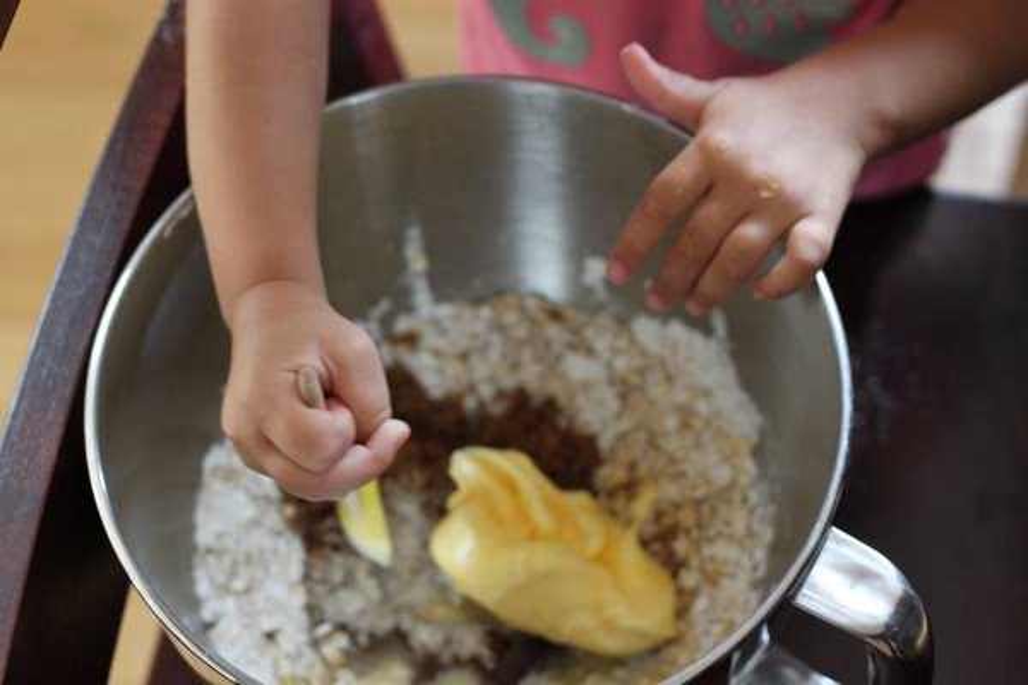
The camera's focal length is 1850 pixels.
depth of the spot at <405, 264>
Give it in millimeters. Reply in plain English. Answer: The distance from the camera to the spot at <405, 264> is 631mm.
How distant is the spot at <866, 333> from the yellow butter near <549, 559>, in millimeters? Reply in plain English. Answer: Taking depth into account, the yellow butter near <549, 559> and the spot at <866, 333> are 134mm apart.
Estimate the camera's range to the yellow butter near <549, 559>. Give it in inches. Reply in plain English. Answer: The yellow butter near <549, 559> appears at a camera distance of 22.3in.
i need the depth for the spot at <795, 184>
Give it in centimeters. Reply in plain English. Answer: The camera sees the spot at <795, 184> at a depth of 51.7cm.
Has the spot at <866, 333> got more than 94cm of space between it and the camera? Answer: No.
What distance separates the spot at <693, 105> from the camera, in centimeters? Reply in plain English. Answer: The distance between the lens and the spot at <693, 105> is 53.4cm.
